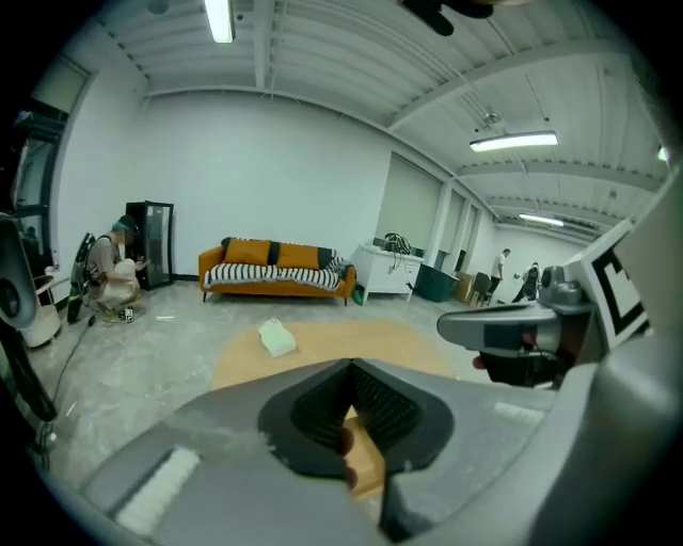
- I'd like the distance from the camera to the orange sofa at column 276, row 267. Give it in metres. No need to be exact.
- 1.8 metres
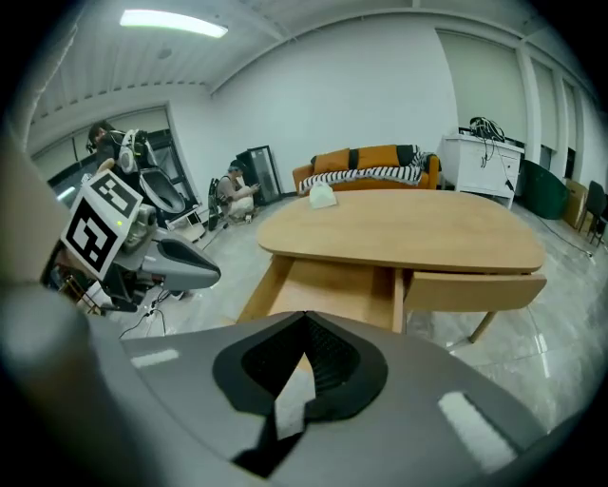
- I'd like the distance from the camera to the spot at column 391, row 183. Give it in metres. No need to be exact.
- 1.3 metres
